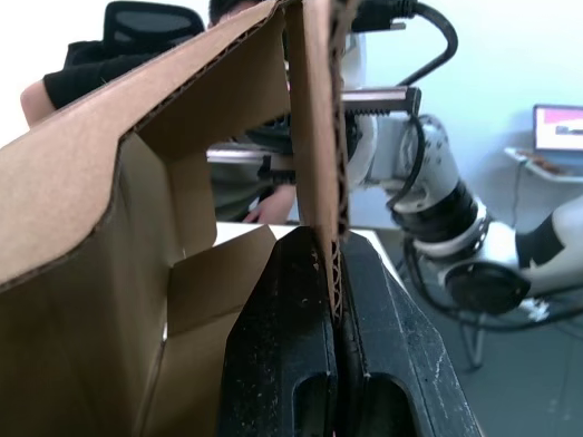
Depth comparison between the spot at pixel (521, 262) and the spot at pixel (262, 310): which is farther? Out of the spot at pixel (521, 262) and the spot at pixel (262, 310), the one further from the camera is the spot at pixel (521, 262).
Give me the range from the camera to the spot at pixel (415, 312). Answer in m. From the lens, the spot at pixel (415, 312) is about 0.068m away.
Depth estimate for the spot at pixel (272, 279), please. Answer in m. The range from the camera to the spot at pixel (272, 279) is 0.071m.
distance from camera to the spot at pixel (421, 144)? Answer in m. In this image, the depth of the spot at pixel (421, 144) is roughly 0.300m.
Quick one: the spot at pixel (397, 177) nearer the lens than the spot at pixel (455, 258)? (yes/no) Yes
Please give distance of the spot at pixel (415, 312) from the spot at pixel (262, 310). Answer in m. The segment joining the spot at pixel (415, 312) and the spot at pixel (262, 310) has a length of 0.023m.
